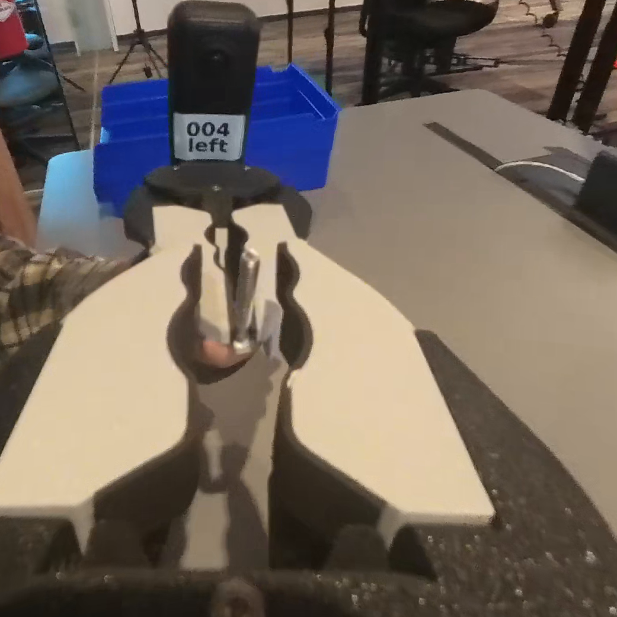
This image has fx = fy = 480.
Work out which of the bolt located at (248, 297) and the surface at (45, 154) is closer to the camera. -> The bolt located at (248, 297).
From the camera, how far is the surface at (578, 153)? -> 0.690 m.
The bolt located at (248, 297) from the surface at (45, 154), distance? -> 2.743 m.
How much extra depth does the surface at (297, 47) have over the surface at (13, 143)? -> 1.648 m.
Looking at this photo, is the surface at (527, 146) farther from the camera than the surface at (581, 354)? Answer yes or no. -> Yes.
